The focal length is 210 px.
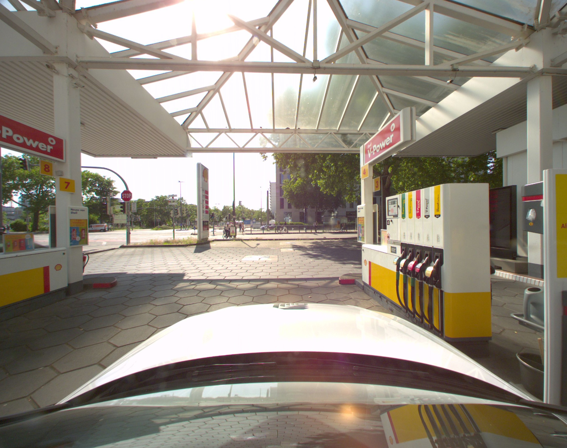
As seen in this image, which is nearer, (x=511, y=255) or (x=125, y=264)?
(x=511, y=255)

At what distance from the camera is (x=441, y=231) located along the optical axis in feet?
7.92

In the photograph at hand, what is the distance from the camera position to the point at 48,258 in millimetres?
4009

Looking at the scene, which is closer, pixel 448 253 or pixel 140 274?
pixel 448 253

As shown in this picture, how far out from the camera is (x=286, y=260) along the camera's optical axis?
29.1 ft

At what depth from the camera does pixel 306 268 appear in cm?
715

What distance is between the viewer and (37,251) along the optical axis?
402 centimetres

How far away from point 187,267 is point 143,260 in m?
3.00

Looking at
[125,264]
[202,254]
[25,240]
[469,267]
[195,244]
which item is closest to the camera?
[469,267]

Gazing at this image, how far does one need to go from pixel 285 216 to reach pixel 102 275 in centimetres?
6234

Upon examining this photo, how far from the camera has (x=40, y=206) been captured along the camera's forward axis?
4539 cm

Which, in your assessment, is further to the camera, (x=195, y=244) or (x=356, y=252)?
(x=195, y=244)

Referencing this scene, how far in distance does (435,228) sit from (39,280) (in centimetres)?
645

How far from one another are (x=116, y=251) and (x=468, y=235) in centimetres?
1556

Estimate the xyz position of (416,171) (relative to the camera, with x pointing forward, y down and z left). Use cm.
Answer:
(2357, -562, -1430)

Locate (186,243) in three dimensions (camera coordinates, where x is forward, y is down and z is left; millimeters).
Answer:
(14034, 1324, 6658)

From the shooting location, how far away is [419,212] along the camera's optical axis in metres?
2.75

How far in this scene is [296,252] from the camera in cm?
1142

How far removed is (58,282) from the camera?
164 inches

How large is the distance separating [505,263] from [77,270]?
10677mm

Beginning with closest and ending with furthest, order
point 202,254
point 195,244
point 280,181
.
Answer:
1. point 202,254
2. point 195,244
3. point 280,181

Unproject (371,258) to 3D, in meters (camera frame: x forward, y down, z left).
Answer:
(4.18, 0.69, -1.65)

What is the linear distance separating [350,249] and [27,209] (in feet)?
231
